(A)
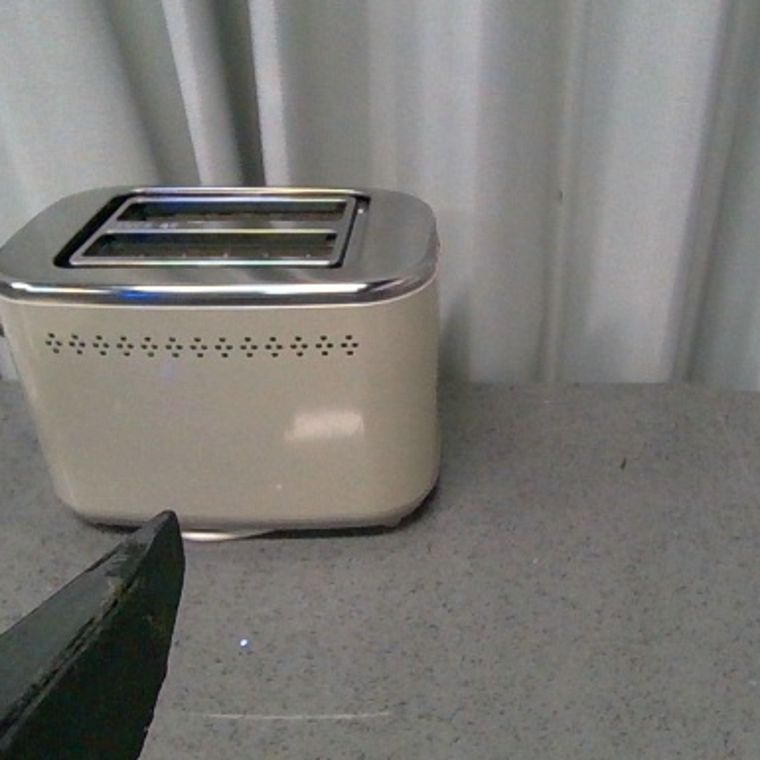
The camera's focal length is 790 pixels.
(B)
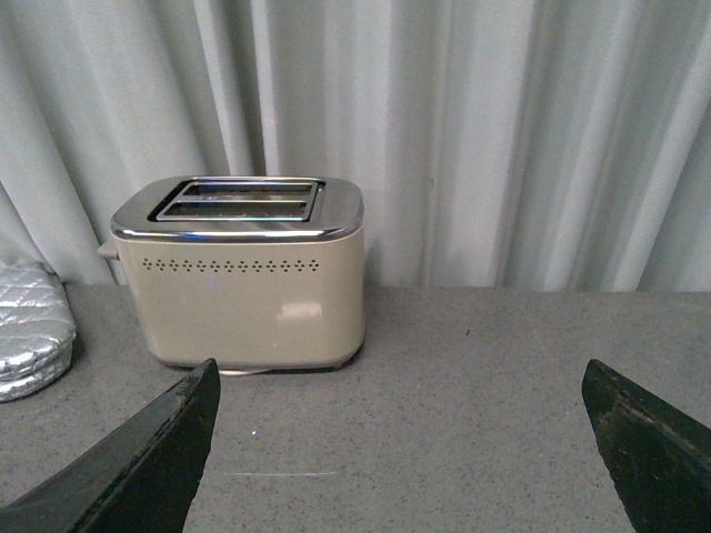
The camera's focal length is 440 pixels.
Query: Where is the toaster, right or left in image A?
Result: left
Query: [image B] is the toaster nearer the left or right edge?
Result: left
